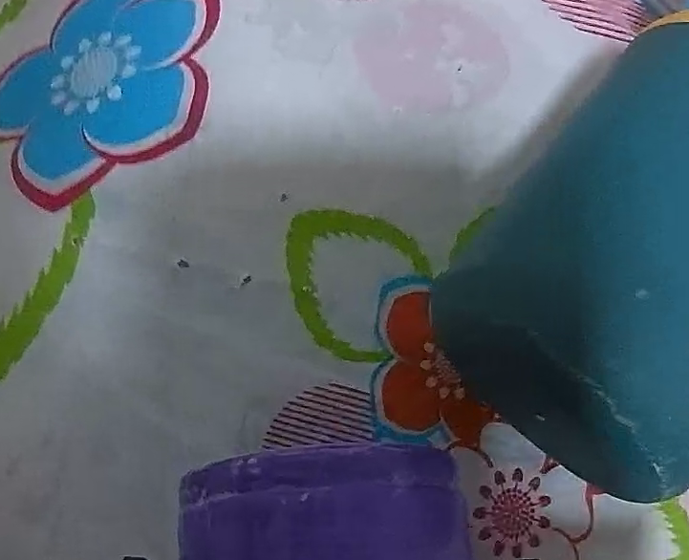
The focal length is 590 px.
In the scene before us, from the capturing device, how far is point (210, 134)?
162mm

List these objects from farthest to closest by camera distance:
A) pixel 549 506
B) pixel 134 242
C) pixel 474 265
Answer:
pixel 134 242 > pixel 549 506 > pixel 474 265

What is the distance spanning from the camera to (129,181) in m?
0.158

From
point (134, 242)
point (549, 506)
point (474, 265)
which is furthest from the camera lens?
point (134, 242)

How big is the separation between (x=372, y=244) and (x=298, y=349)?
32 millimetres

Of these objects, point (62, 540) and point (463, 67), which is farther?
point (463, 67)

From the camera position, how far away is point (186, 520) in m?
0.089

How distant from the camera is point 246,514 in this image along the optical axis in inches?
3.20

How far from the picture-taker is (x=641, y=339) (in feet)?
0.280

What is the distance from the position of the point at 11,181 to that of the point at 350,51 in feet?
0.359

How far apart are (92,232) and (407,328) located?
90 millimetres

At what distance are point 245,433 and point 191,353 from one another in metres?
0.024

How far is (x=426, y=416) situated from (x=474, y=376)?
0.073 feet

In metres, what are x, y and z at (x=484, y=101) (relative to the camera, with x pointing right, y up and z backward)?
(0.040, 0.053, -0.163)

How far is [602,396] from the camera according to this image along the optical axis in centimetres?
8.5

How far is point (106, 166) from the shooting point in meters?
0.160

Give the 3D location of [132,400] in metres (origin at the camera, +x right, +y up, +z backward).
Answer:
(-0.053, -0.029, -0.138)

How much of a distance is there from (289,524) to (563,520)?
0.078m

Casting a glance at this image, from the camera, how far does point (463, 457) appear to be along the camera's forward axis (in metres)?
0.130

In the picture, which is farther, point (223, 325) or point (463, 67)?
point (463, 67)

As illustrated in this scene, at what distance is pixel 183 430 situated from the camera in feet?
0.443

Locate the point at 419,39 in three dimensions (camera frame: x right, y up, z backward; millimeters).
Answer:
(23, 75, -171)
